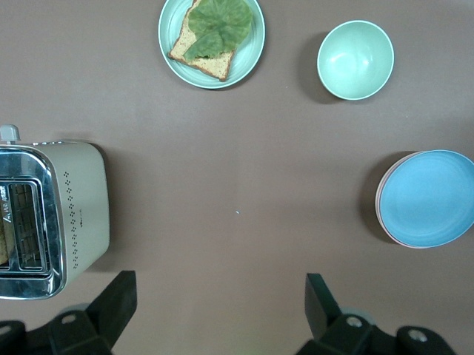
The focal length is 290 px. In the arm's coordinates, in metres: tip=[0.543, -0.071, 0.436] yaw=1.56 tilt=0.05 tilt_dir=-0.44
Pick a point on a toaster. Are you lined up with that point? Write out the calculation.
Toaster: at (55, 227)
Where the gripper would land: (238, 182)
Offset right in the picture ≈ -0.280 m
Offset up in the picture ≈ -0.039 m
Picture right, in the arm's axes = (cos(yaw), sin(yaw)) = (cos(1.56), sin(1.56)) = (0.011, 1.000)
Picture up, in the arm's axes = (-sin(yaw), cos(yaw)) = (-1.000, 0.011)
Move = offset right × picture right + offset up × picture up = -0.280 × (0.011, 1.000) + (-0.039) × (-1.000, 0.011) = (0.036, -0.280) m
Target = tip + move = (0.543, -0.071) + (0.036, -0.280) = (0.579, -0.351) m
Distance to move = √(0.036² + (-0.280)²) = 0.282 m
Lined up (within 0.02 m)? 0.282 ≥ 0.02, so no
